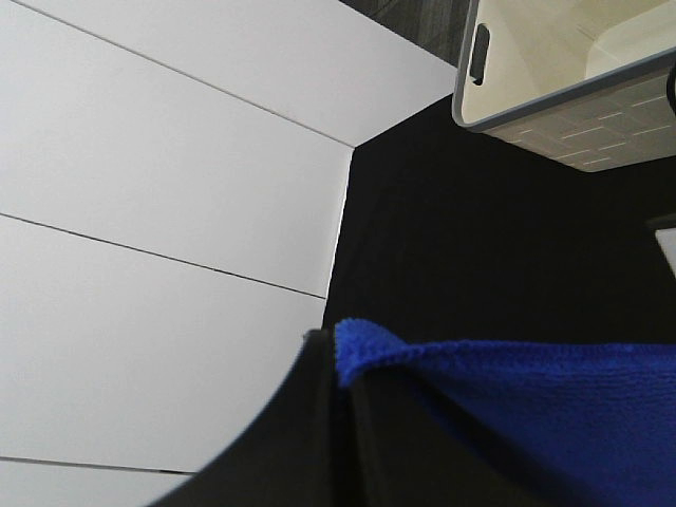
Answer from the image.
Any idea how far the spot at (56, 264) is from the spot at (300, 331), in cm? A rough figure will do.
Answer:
approx. 40cm
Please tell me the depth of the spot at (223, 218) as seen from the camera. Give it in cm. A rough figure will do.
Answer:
approx. 90cm
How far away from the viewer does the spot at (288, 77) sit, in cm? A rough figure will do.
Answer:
approx. 102cm
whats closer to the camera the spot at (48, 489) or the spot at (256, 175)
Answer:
the spot at (48, 489)
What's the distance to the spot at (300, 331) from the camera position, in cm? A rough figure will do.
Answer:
approx. 92cm
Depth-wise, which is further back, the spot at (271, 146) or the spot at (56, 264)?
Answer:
the spot at (271, 146)
